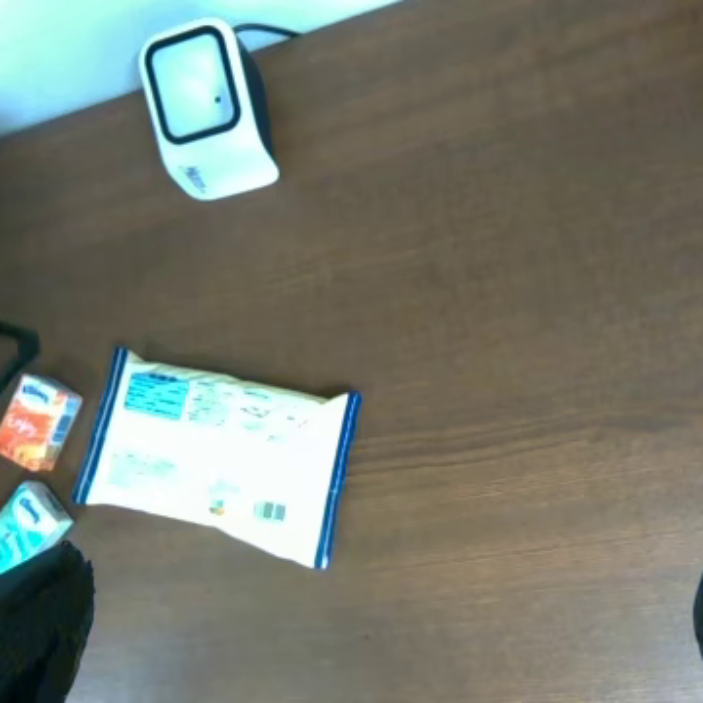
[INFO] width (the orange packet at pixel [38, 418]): 6 centimetres.
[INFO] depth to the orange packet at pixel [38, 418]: 56 centimetres.
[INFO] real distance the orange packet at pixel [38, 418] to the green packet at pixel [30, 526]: 9 centimetres.
